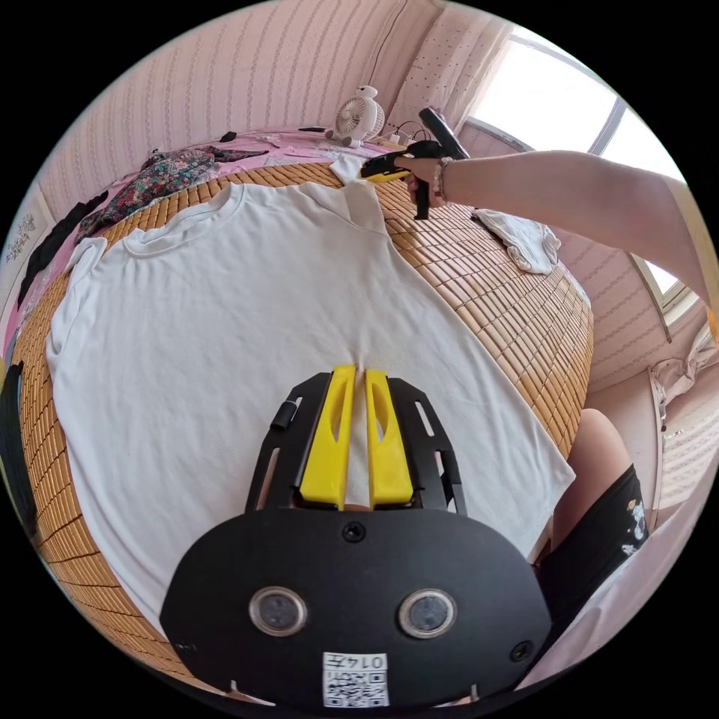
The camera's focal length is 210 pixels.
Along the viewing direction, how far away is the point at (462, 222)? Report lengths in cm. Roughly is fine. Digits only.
45

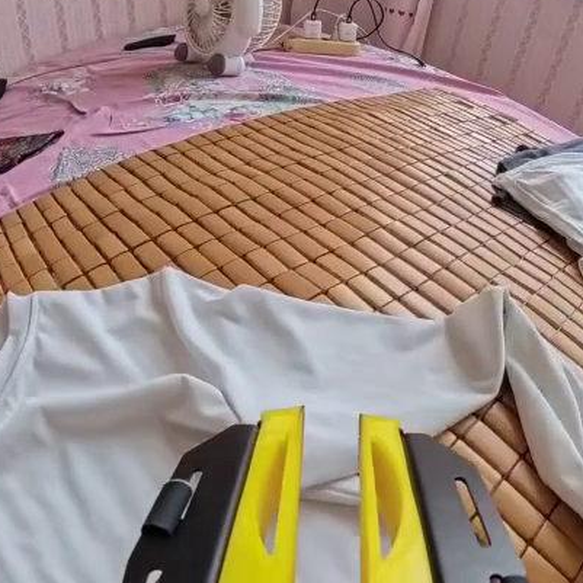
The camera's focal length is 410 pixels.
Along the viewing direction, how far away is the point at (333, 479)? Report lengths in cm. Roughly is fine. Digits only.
25

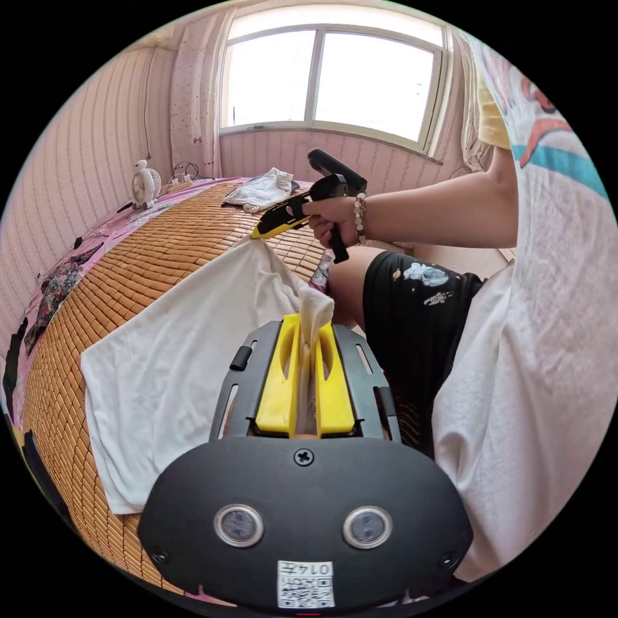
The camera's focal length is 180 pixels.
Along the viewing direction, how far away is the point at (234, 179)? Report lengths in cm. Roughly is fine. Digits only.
106

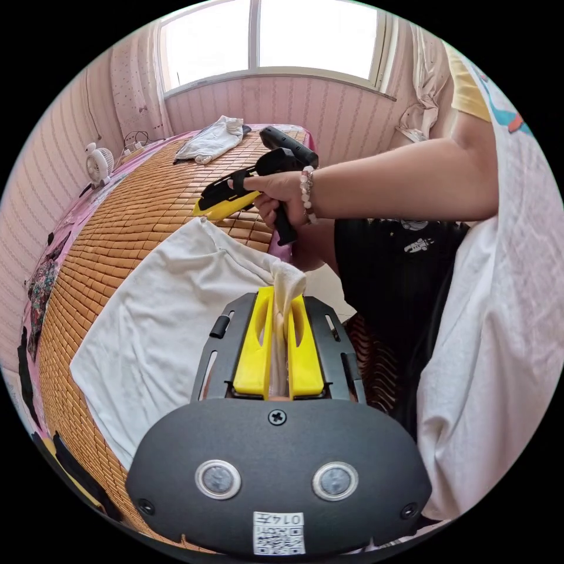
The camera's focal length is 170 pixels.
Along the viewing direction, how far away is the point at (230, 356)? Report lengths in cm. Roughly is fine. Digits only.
7

